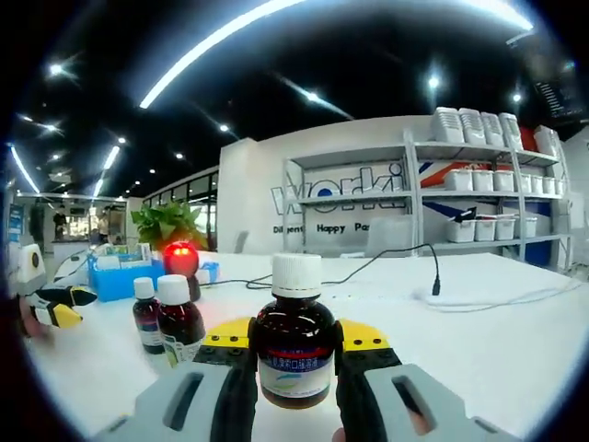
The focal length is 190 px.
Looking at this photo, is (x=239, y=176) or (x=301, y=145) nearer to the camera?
(x=301, y=145)

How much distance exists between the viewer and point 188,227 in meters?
0.720

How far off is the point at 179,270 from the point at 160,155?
185.91 inches

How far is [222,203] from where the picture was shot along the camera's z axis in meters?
3.400

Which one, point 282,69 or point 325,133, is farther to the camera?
point 325,133

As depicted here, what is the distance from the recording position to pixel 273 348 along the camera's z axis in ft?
0.269

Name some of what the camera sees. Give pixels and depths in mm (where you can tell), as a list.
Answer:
- bottle (294, 346): 81 mm
- scanner (181, 262): 365 mm
- worktop (497, 342)

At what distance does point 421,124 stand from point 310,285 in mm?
3006

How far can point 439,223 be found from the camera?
1.941 m

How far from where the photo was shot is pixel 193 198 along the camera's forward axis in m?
4.562

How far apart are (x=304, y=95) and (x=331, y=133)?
0.739 metres

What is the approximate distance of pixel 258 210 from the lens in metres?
3.202

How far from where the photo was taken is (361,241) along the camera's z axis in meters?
2.517

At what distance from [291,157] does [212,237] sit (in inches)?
114.86

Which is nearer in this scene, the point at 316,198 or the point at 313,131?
the point at 316,198

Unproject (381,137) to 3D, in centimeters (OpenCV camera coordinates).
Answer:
(110.5, -126.0, 238.0)

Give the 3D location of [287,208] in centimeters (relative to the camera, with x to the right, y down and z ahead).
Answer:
(-18.5, -22.7, 236.8)

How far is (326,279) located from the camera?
579 millimetres
